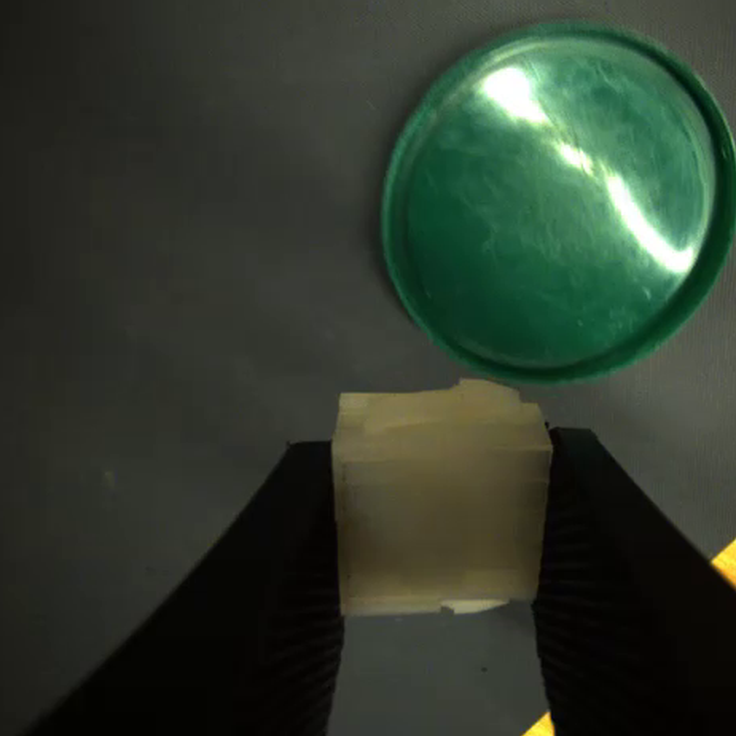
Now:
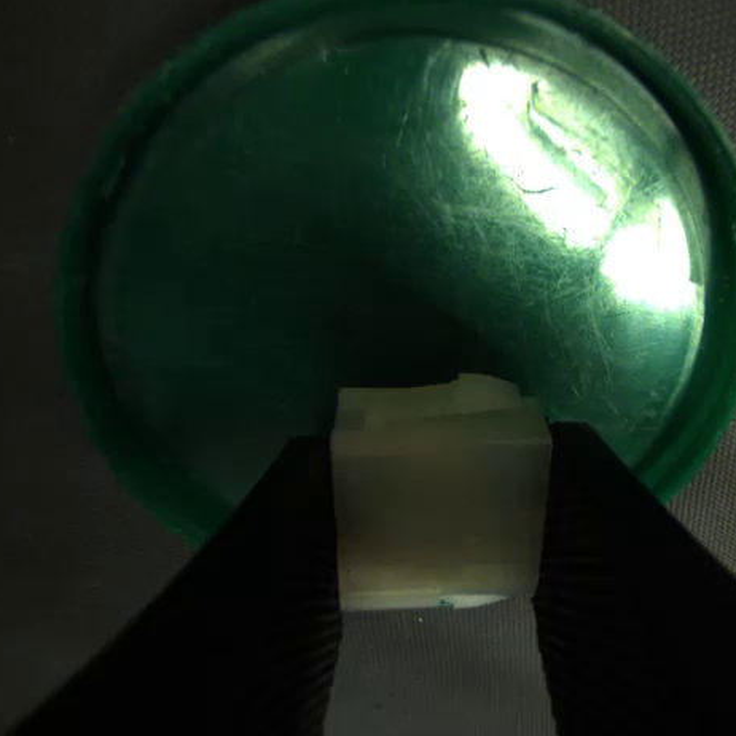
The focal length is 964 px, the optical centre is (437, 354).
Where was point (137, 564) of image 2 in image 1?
[397, 375]
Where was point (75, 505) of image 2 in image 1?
[366, 333]
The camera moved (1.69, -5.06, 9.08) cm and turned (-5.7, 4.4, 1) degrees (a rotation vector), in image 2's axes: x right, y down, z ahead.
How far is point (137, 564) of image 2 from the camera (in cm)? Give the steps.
Match in image 1: (397, 375)
Lens distortion: small
Corrected for the turn = (397, 375) rotated by (5.7, -4.4, -1) degrees = (322, 280)
Shift in y = 280 - 564 = -284 px
Pixels from centre = 280 - 354 = -74 px
Depth = (focal length · move down - pixels from centre · move ahead) / shift = (964 · (-5.06) - (-74) · 9.08) / (-284) = (-4877.84 - (-671.92)) / (-284) = -4205.92 / (-284) = 14.8 cm
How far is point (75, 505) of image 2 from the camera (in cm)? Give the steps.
Match in image 1: (366, 333)
Lens distortion: small
Corrected for the turn = (366, 333) rotated by (5.7, -4.4, -1) degrees = (289, 238)
Shift in y = 238 - 505 = -267 px
Pixels from centre = 238 - 354 = -116 px
Depth = (focal length · move down - pixels from centre · move ahead) / shift = (964 · (-5.06) - (-116) · 9.08) / (-267) = (-4877.84 - (-1053.28)) / (-267) = -3824.56 / (-267) = 14.3 cm
